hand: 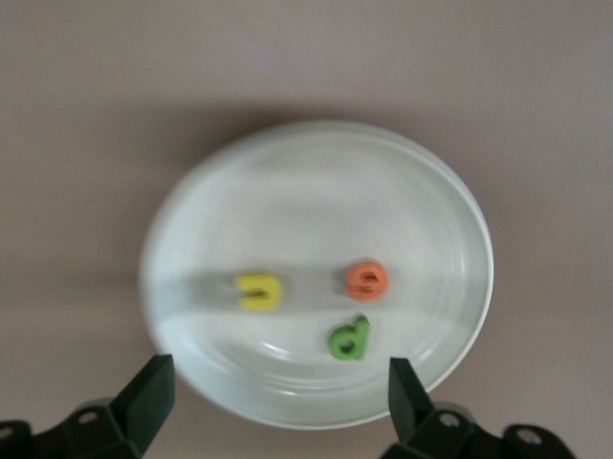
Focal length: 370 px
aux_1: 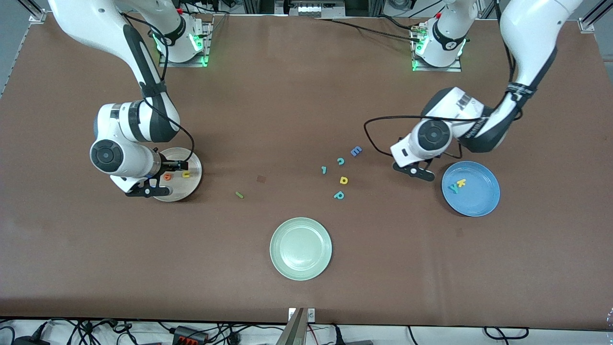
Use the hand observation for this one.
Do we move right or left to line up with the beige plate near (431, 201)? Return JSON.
{"answer": "right"}
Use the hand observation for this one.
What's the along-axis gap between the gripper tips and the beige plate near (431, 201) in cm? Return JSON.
{"answer_cm": 5.6}
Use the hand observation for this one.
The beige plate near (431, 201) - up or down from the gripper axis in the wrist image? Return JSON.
{"answer": "up"}
